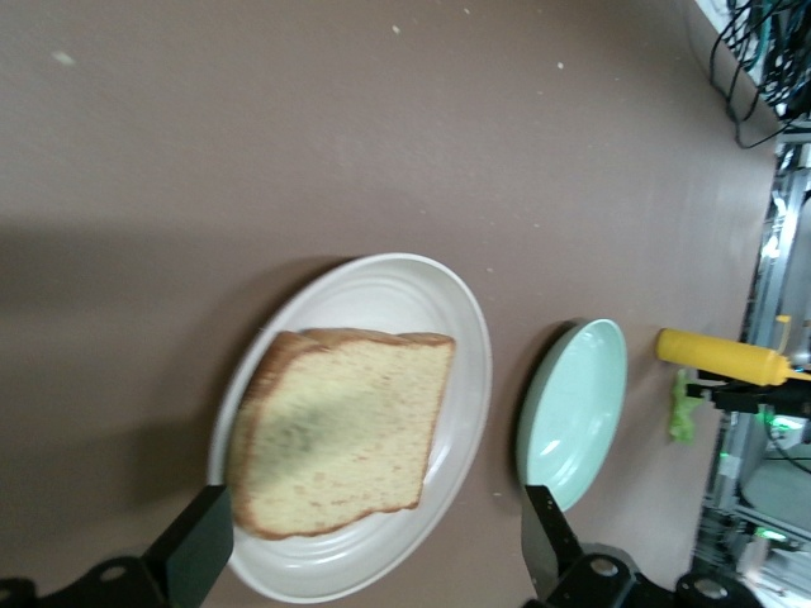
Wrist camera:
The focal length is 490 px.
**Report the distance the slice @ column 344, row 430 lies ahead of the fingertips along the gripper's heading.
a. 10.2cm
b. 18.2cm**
a.

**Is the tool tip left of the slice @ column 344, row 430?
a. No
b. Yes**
a.

